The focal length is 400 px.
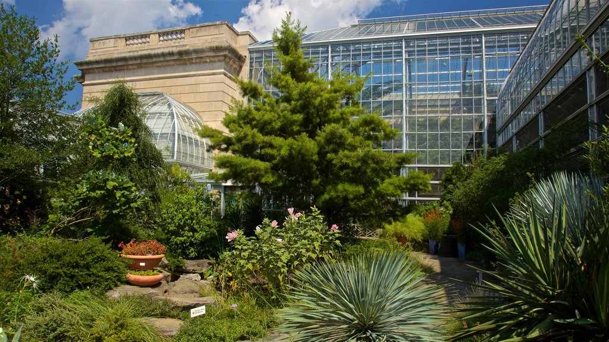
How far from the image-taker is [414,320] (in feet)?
12.0

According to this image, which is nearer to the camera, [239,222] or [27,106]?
[27,106]

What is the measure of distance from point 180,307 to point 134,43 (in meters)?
19.8

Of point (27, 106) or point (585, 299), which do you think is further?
point (27, 106)

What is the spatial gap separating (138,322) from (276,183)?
4.62 meters

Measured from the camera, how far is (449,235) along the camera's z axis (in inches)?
549

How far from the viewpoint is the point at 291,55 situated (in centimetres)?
1002

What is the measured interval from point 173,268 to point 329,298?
5473 mm

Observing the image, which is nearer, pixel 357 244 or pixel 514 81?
pixel 357 244

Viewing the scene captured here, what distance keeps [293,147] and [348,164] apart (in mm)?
1292

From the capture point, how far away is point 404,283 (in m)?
4.21

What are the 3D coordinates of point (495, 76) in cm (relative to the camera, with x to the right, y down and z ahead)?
(932, -464, 1942)

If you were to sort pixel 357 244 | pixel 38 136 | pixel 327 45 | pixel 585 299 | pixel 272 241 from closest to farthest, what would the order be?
1. pixel 585 299
2. pixel 272 241
3. pixel 38 136
4. pixel 357 244
5. pixel 327 45

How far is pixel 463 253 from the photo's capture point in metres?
13.1

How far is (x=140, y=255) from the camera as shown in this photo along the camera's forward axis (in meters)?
7.27

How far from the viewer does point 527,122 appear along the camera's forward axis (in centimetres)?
1307

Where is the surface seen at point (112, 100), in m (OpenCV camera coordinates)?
(-4.63, -1.71, 9.58)

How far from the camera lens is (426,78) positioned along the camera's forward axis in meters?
20.1

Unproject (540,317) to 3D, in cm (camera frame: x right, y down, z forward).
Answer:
(162, 101, 273)

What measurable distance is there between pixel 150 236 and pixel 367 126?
5722 millimetres

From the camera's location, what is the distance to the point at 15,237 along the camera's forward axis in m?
7.07

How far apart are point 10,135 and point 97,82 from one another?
633 inches

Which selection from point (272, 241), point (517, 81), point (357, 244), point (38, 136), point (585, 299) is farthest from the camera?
point (517, 81)
